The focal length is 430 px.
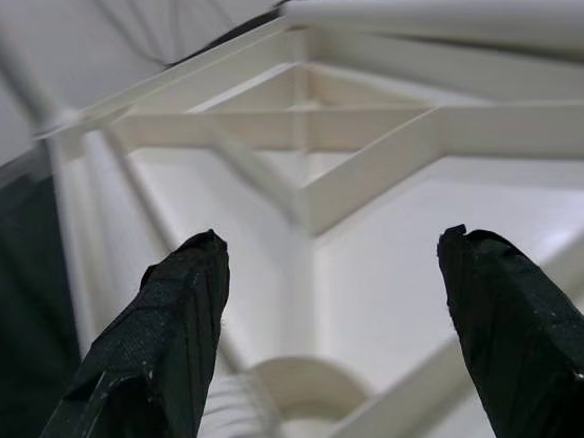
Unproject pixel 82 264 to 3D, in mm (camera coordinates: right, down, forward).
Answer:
(-113, 24, 230)

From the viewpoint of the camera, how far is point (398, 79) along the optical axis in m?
0.346

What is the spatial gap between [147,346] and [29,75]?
16.89 inches

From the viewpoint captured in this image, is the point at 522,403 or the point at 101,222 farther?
the point at 101,222

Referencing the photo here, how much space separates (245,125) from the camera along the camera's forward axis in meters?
0.320

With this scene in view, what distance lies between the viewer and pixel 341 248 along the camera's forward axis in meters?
0.214

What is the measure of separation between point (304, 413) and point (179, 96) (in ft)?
1.215

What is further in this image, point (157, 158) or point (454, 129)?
point (157, 158)

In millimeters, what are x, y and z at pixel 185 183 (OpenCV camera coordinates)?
(-79, -26, 316)

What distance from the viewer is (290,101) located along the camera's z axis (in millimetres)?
374

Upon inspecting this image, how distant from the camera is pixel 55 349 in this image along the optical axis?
0.785ft

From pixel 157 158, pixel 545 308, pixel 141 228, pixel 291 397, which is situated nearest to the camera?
pixel 545 308

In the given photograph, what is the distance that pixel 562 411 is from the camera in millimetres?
61

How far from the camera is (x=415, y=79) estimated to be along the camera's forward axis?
1.091 feet

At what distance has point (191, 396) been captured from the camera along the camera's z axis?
7.6 centimetres

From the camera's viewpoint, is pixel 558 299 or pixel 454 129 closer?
pixel 558 299

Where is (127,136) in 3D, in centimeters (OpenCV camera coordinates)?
(-15.2, -7.6, 39.1)

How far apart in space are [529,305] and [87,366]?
0.069 metres

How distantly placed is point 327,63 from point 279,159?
182mm

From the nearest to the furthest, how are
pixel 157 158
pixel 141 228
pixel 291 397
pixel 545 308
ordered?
pixel 545 308
pixel 291 397
pixel 141 228
pixel 157 158

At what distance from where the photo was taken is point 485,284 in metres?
0.080

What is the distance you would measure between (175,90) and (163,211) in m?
0.199

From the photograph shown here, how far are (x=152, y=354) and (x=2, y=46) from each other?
435mm
